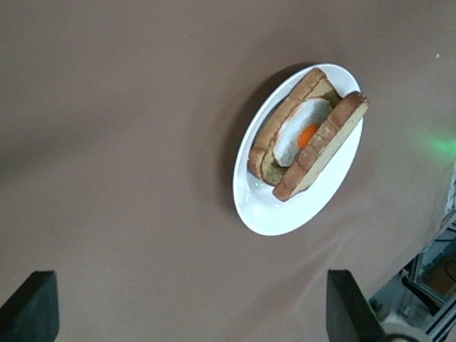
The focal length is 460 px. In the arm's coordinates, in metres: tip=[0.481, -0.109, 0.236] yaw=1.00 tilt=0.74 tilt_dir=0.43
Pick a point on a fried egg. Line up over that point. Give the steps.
Fried egg: at (297, 131)
Where the gripper would land: (7, 81)
Gap right in the picture ≈ 0.275 m
Gap up in the picture ≈ -0.124 m
Picture right, in the arm's axes = (cos(yaw), sin(yaw)) = (cos(1.00), sin(1.00)) = (0.540, 0.841)
Picture up, in the arm's axes = (-sin(yaw), cos(yaw)) = (-0.841, 0.540)
Move = gap right · picture right + gap up · picture up = 0.275 · (0.540, 0.841) + (-0.124) · (-0.841, 0.540) = (0.253, 0.164) m
Goal = tip + move = (0.481, -0.109) + (0.253, 0.164) = (0.734, 0.055) m
Length of the move = √(0.253² + 0.164²) = 0.302 m
Lined up already (within 0.02 m)? 0.302 ≥ 0.02, so no
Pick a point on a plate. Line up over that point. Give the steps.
Plate: at (269, 216)
Where the gripper would land: (7, 81)
Gap right in the picture ≈ 0.256 m
Gap up in the picture ≈ -0.250 m
Picture right, in the arm's axes = (cos(yaw), sin(yaw)) = (cos(1.00), sin(1.00)) = (0.540, 0.841)
Picture up, in the arm's axes = (-sin(yaw), cos(yaw)) = (-0.841, 0.540)
Move = gap right · picture right + gap up · picture up = 0.256 · (0.540, 0.841) + (-0.250) · (-0.841, 0.540) = (0.348, 0.080) m
Goal = tip + move = (0.481, -0.109) + (0.348, 0.080) = (0.829, -0.029) m
Length of the move = √(0.348² + 0.080²) = 0.357 m
Lined up already (within 0.02 m)? 0.357 ≥ 0.02, so no
